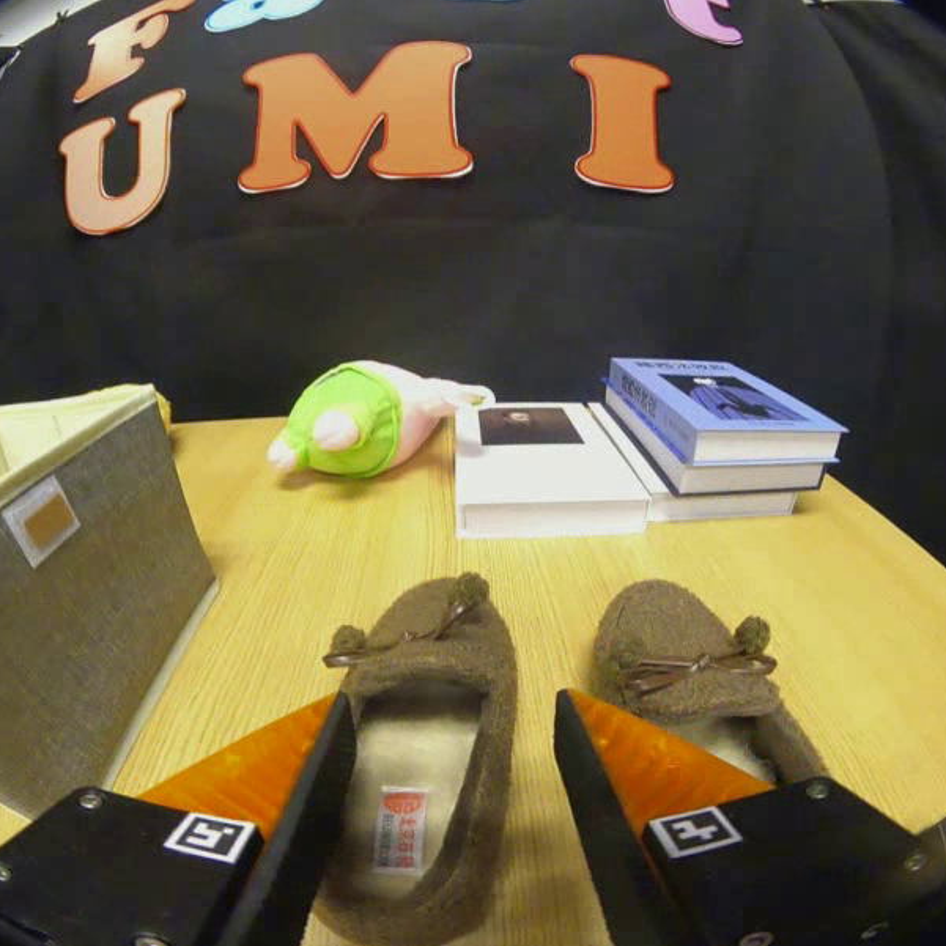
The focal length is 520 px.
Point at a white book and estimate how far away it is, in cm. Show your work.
Location: (548, 484)
Edge pixels: (455, 470), (630, 470)
Span in the image = 630 - 455 = 175 px
Real span ≈ 16.3 cm
Depth = focal length × real span / span in the image = 520 × 16.3 / 175 = 48.4 cm
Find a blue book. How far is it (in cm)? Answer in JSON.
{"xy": [724, 416], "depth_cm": 40.4}
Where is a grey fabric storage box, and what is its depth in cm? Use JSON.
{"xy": [66, 554], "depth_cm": 19.1}
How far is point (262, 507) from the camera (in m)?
0.494
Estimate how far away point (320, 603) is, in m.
0.352
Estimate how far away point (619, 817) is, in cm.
7.6
